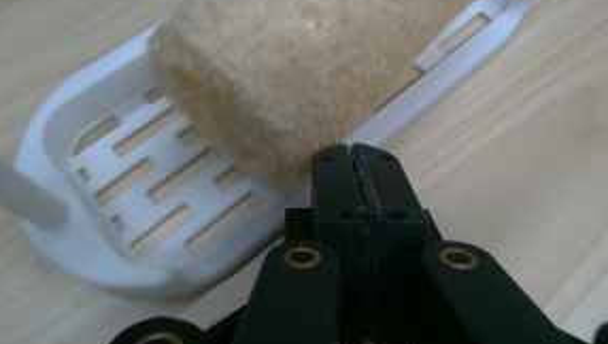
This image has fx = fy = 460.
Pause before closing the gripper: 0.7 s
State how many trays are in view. There is one tray.
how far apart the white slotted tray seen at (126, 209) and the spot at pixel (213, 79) 5.1 cm
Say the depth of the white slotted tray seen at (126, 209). 12.5 cm
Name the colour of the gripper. The gripper is black.
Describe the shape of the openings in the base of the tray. Long, narrow slots
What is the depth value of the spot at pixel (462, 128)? 13.5 cm
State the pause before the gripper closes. The pause before the gripper closes is 0.7 s.
